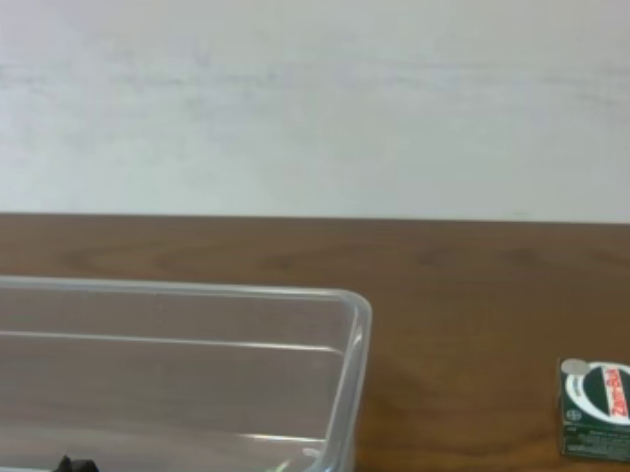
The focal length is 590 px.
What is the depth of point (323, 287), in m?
0.49
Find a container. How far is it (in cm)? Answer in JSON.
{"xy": [188, 382], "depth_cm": 32.4}
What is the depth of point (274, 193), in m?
0.60
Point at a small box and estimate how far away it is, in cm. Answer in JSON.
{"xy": [616, 411], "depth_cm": 32.0}
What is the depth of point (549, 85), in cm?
53.4
